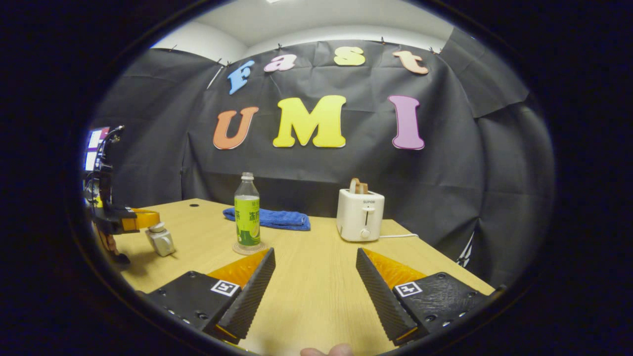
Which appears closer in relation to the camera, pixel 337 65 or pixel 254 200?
pixel 254 200

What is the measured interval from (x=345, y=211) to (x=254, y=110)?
0.857 metres

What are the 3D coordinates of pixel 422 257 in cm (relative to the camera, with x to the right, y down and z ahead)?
(28.8, 23.6, 31.7)

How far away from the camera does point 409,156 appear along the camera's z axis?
591 millimetres

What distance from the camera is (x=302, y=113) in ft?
2.453

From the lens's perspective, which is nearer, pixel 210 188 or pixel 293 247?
pixel 293 247

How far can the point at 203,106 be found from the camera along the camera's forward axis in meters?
0.986

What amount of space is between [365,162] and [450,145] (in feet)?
1.443

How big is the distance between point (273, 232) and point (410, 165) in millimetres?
624

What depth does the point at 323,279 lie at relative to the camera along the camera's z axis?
26.6 centimetres

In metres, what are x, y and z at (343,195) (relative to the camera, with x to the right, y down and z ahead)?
(0.087, 0.050, 0.519)

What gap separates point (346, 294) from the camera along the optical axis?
8.29 inches

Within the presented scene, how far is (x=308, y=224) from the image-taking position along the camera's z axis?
58.8 centimetres

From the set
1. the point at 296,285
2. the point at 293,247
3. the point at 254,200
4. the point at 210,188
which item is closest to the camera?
the point at 296,285

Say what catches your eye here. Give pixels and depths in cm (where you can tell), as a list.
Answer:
- screen [94, 148]
- round coaster [248, 249]: 34.7 cm
- white toaster [360, 214]: 43.8 cm
- small white teapot [161, 243]
- folded blue towel [269, 218]: 58.8 cm
- green-labelled water bottle [247, 215]

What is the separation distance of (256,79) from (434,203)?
139.9 cm

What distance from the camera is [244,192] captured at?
346mm

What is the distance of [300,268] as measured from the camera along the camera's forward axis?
0.305m
